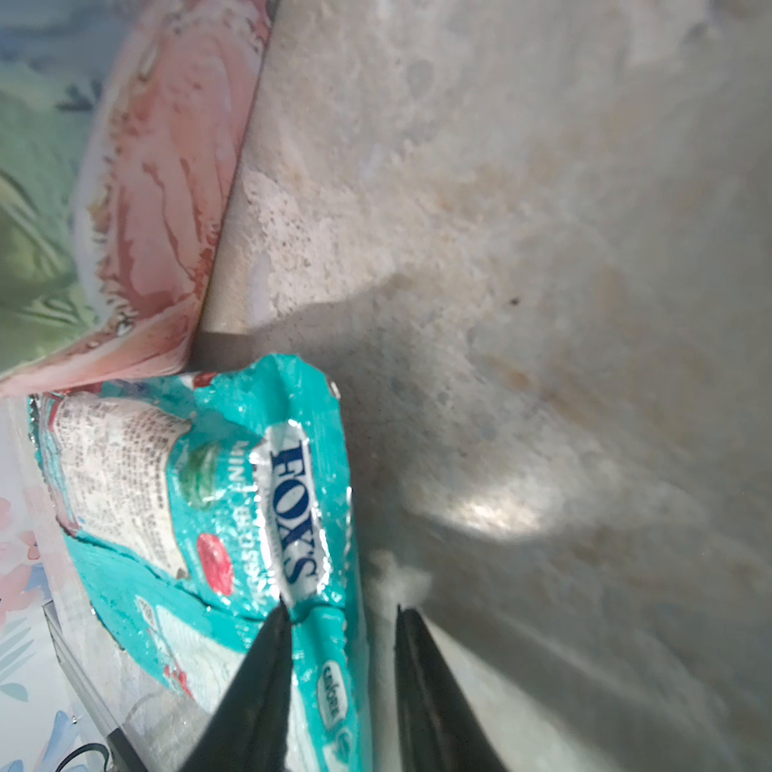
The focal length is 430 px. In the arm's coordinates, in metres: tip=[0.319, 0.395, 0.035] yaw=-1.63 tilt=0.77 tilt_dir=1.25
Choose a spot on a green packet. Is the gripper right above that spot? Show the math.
Green packet: pixel (198, 473)
Going straight down, the gripper lands at: (344, 628)
Error right in the picture ≈ -0.028 m
Error up in the picture ≈ 0.032 m
Picture right, in the arm's axes = (cos(yaw), sin(yaw)) = (cos(-1.63), sin(-1.63)) = (-0.059, -0.998)
Picture up, in the arm's axes = (-sin(yaw), cos(yaw)) = (0.998, -0.059)
Move = error right × picture right + error up × picture up = -0.028 × (-0.059, -0.998) + 0.032 × (0.998, -0.059) = (0.034, 0.026) m
New position = tip + move = (0.319, 0.395) + (0.034, 0.026) = (0.353, 0.421) m
Distance to move = √(0.034² + 0.026²) = 0.043 m
Lined up (within 0.02 m)? 0.043 ≥ 0.02, so no
